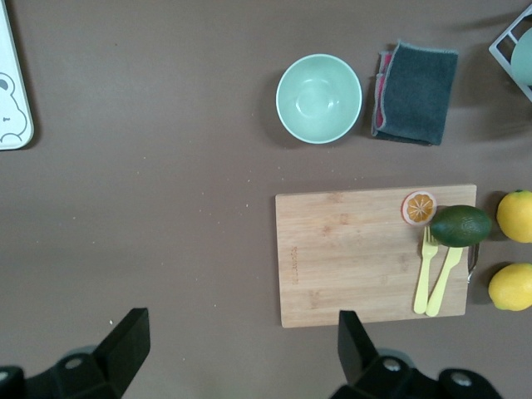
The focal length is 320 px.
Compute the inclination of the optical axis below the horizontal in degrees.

around 78 degrees

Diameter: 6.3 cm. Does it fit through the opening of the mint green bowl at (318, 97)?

yep

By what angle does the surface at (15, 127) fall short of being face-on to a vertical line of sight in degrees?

around 2 degrees

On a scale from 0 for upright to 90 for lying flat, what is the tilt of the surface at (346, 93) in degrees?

around 34 degrees

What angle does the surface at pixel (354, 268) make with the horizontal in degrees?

around 1 degree

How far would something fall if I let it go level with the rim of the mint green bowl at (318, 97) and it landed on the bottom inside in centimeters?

around 4.1 cm

